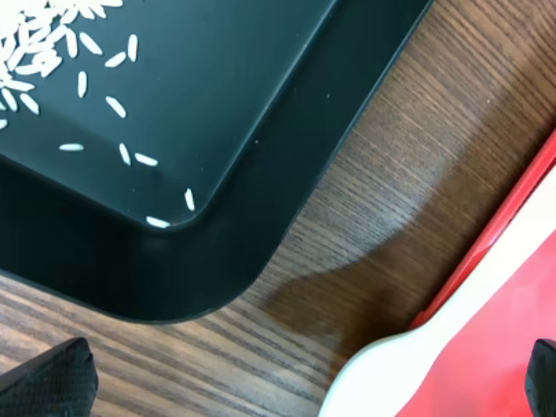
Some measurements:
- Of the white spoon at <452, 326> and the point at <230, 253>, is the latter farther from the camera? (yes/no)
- no
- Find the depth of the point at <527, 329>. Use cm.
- 19.2 centimetres
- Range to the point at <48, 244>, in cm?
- 11.4 centimetres
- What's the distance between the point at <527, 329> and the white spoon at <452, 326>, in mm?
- 66 millimetres
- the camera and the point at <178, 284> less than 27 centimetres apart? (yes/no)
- yes
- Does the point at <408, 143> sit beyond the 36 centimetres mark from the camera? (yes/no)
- no
